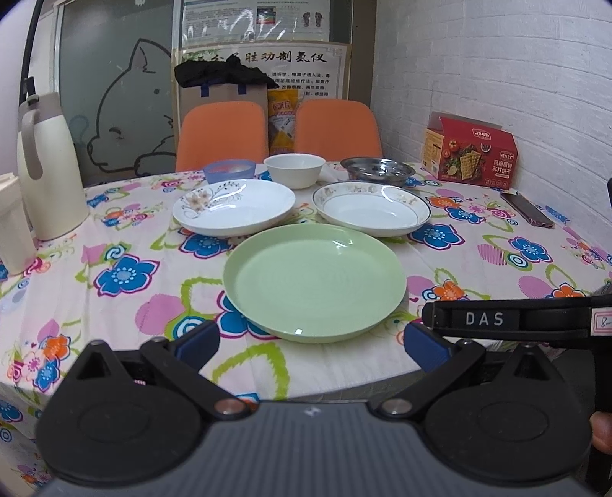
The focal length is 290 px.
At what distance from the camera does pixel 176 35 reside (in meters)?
1.016

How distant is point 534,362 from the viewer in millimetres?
70

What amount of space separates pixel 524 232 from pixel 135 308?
1.936 feet

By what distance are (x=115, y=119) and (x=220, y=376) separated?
171.2 centimetres

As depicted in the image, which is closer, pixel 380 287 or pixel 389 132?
pixel 380 287

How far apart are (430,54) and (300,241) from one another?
1005 mm

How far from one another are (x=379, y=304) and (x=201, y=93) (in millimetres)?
1283

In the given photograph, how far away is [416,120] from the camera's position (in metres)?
1.037

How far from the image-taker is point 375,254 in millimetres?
318

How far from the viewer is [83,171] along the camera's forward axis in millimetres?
1280

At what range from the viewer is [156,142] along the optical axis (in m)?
1.347

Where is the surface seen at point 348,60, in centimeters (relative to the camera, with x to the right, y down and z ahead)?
(17.4, -104.9, 128.4)

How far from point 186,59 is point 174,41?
0.136m

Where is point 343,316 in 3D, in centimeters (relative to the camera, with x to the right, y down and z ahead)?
(2.4, 5.5, 24.8)

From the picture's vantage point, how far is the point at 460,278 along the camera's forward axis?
0.299 m

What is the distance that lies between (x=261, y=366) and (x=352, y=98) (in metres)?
1.575

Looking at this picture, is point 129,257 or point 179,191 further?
point 179,191

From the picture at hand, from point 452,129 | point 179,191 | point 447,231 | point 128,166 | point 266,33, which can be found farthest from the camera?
point 128,166

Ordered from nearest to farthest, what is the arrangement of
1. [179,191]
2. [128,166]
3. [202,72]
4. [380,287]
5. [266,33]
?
[380,287], [179,191], [202,72], [266,33], [128,166]

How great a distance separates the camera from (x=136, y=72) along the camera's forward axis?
1.090 m

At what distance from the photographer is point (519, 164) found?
0.586 meters

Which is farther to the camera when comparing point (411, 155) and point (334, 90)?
point (334, 90)

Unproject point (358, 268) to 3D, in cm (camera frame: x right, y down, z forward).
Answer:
(4.6, 1.6, 31.1)
